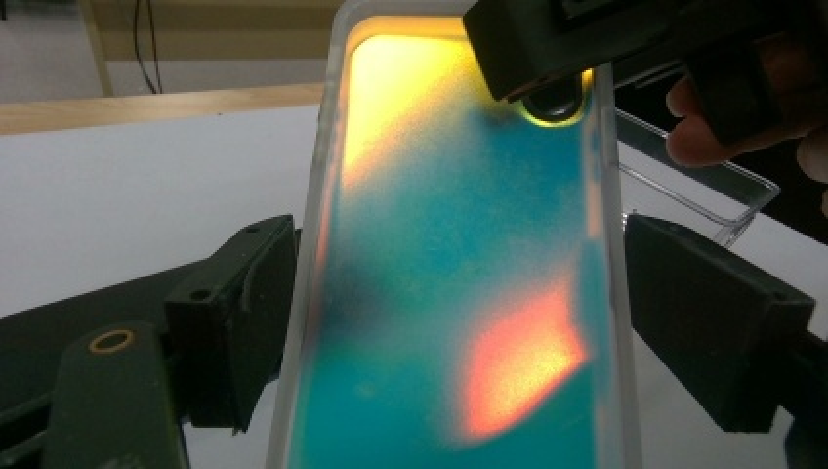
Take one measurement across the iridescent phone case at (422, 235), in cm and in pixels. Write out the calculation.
Real size ≈ 6.5 cm
Opposite edges: (303, 235), (620, 235)
Size in the image = 620 - 303 = 317 px
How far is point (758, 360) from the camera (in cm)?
6.7
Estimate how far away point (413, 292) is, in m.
0.08
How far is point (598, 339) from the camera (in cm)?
8.1
